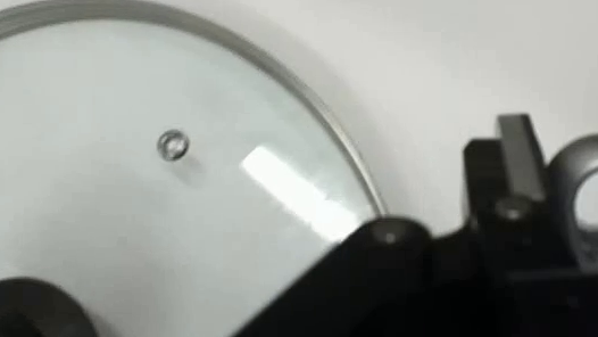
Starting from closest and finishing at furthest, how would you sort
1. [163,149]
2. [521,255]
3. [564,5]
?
[521,255] < [564,5] < [163,149]

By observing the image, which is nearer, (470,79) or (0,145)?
(470,79)

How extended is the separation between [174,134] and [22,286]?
68mm

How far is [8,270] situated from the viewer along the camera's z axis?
13.01 inches

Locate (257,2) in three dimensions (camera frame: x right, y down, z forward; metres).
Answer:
(-0.015, -0.060, 0.304)

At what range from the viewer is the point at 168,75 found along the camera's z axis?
310 mm

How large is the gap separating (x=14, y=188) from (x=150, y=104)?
6.2 cm

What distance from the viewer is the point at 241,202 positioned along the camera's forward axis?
11.76 inches

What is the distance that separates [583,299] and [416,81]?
19.1cm

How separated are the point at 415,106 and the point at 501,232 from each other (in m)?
0.166

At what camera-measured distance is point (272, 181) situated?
29.5 centimetres

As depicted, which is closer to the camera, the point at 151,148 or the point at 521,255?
the point at 521,255

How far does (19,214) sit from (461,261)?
0.794 feet

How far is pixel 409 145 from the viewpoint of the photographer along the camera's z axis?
283 millimetres

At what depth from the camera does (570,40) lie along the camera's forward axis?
264 millimetres

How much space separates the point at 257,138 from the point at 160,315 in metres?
0.070

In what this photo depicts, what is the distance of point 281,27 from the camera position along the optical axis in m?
0.301

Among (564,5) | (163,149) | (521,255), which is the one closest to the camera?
(521,255)

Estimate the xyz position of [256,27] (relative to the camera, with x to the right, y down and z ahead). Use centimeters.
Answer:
(-1.5, -5.1, 30.4)

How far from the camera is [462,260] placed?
0.122m

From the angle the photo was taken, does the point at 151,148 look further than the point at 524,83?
Yes

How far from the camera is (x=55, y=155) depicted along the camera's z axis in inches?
12.84

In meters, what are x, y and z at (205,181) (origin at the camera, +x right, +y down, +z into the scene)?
(-0.032, 0.004, 0.304)
